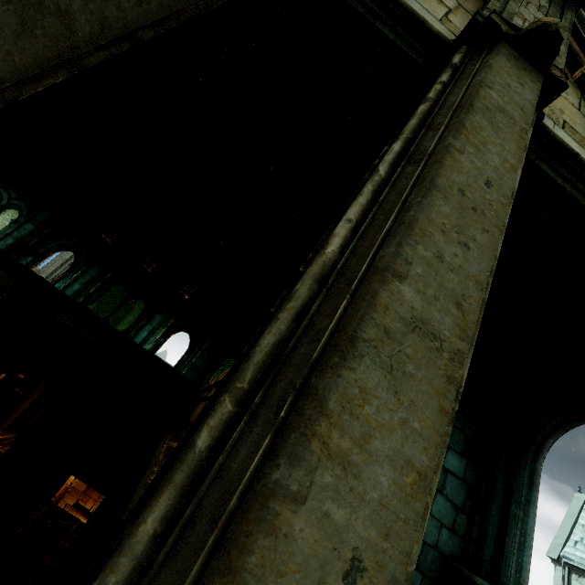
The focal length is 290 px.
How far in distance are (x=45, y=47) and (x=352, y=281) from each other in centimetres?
182

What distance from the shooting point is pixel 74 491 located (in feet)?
41.6

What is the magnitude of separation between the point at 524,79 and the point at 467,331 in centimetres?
231

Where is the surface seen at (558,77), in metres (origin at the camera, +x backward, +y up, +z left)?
(-2.35, 1.73, -2.13)

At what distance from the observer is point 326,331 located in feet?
3.62

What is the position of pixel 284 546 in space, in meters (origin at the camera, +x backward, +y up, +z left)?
(-0.74, -0.65, 0.02)

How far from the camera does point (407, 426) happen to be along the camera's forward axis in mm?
967

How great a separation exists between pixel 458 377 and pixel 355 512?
60 centimetres

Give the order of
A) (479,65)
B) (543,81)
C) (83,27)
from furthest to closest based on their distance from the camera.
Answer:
1. (543,81)
2. (479,65)
3. (83,27)

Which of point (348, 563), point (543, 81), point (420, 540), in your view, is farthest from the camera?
point (543, 81)

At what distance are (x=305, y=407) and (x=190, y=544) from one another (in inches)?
18.6

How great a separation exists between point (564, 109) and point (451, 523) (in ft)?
22.2

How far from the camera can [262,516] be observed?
0.75 meters

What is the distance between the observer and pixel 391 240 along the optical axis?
1.27m

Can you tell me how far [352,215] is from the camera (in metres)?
1.43

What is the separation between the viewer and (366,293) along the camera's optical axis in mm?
1112

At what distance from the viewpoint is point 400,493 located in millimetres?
888

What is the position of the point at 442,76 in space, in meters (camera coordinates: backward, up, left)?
(-2.21, 1.63, -1.14)

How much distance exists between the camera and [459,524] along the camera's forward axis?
536 centimetres

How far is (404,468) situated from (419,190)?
120cm

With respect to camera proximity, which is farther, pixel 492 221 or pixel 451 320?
pixel 492 221

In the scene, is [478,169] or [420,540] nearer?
[420,540]

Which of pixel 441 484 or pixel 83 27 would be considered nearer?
pixel 83 27
